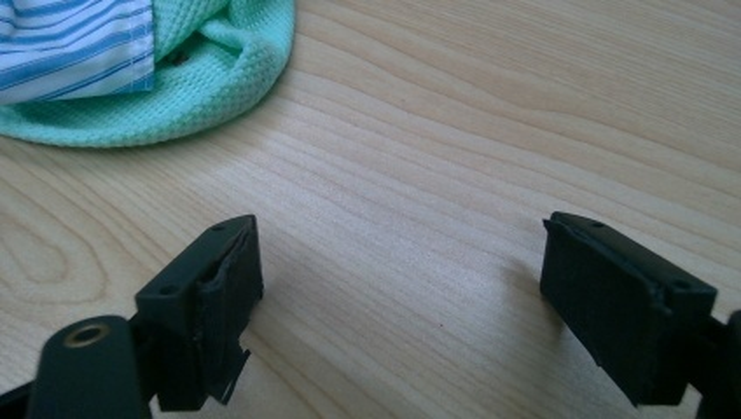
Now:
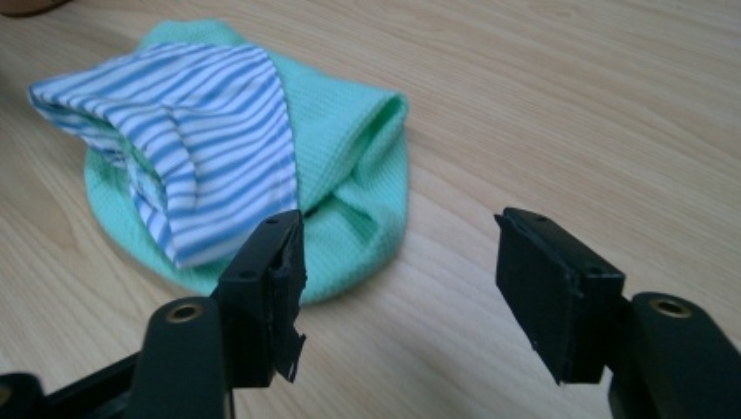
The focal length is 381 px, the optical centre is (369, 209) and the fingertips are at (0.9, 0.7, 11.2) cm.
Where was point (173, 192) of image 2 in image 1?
out of view
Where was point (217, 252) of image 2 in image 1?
[46, 87]
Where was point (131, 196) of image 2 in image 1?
out of view
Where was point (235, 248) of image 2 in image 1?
[72, 87]
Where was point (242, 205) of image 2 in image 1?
[78, 35]
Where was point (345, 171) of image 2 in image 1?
[216, 4]
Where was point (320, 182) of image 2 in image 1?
[181, 13]
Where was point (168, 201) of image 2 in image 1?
out of view
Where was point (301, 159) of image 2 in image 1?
out of view
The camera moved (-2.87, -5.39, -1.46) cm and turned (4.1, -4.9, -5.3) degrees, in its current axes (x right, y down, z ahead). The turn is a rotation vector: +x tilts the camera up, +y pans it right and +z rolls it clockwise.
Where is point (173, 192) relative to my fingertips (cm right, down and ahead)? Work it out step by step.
In image 1: out of view, so can't triangulate
Estimated depth ≈ 14.3 cm
Right of the camera = (x - centre x) × depth / focal length = (173 - 369) × 14.3 / 381 = -7.4 cm
Down from the camera = (y - centre y) × depth / focal length = (192 - 209) × 14.3 / 381 = -0.6 cm
Offset = (right, down, depth) - fingertips = (-7.4, -0.6, 14.3) - (0.9, 0.7, 11.2) = (-8.3, -1.3, 3.1) cm
Between the fingers? no
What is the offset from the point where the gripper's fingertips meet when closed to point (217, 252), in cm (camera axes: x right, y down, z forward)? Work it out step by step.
In image 1: (46, 87)
Lens distortion: small
Corrected for the turn = (46, 87) rotated by (-4.1, 4.9, 5.3) degrees = (114, 98)
Disparity in y = 98 - 252 = -154 px
Pixels from centre = 98 - 209 = -111 px
Depth = (focal length × move down - pixels from centre × move ahead) / disparity = (381 × (-5.39) - (-111) × (-1.46)) / (-154) = (-2053.59 - 162.06) / (-154) = -2215.65 / (-154) = 14.4 cm
Right of the camera = (x - centre x) × depth / focal length = (217 - 369) × 14.4 / 381 = -5.7 cm
Down from the camera = (y - centre y) × depth / focal length = (252 - 209) × 14.4 / 381 = 1.6 cm
Offset = (right, down, depth) - fingertips = (-5.7, 1.6, 14.4) - (0.9, 0.7, 11.2) = (-6.6, 0.9, 3.2) cm
Between the fingers? no
